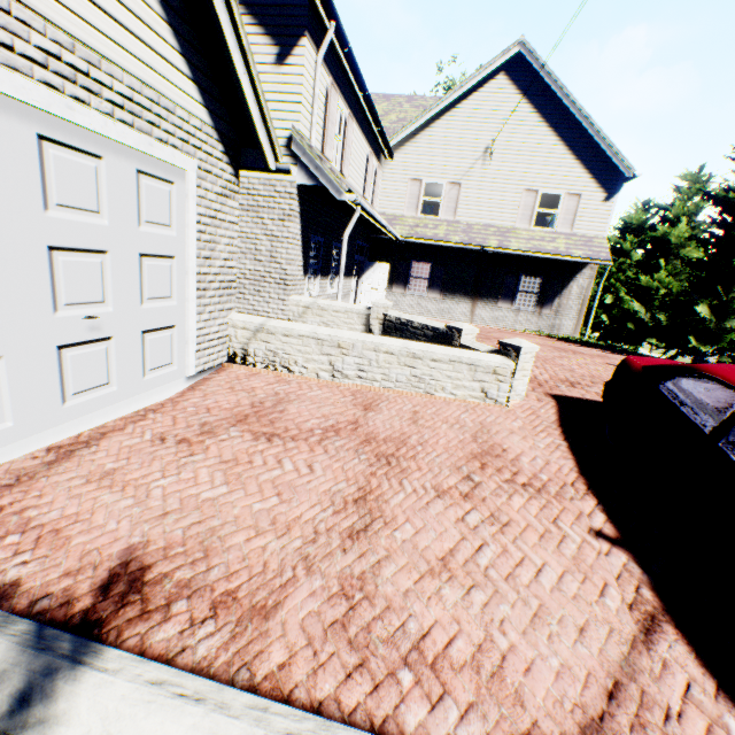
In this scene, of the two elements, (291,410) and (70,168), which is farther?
(291,410)

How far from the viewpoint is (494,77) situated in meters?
15.2

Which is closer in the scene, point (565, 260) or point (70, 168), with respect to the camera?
point (70, 168)

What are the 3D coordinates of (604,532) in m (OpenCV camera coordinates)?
(2.45, 1.70, 3.80)

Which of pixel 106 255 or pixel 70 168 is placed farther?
pixel 106 255

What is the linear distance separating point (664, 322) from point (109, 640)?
22.4 m

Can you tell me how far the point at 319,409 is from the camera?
5395 millimetres

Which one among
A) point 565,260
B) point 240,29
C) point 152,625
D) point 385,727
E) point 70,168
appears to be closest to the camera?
point 385,727

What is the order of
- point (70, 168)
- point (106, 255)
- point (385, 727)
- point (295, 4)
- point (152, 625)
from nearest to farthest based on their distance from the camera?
point (385, 727) < point (152, 625) < point (70, 168) < point (106, 255) < point (295, 4)

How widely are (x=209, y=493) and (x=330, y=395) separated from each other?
2565 mm

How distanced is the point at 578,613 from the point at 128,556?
3.61 metres

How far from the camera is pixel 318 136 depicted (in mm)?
8836

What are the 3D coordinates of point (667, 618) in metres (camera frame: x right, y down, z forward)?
(2.50, 2.09, 3.06)

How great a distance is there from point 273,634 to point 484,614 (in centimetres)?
156

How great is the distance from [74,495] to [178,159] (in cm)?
399

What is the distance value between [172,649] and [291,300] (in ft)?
24.0

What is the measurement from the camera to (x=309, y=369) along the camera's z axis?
6.27 meters

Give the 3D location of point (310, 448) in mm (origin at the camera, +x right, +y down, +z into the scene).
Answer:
(-689, 981, 4453)

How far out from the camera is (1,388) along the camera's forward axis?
10.4 ft

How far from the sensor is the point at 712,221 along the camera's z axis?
59.5 feet

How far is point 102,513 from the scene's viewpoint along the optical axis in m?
3.15

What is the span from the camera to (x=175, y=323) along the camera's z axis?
5137 mm

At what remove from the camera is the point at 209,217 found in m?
5.39
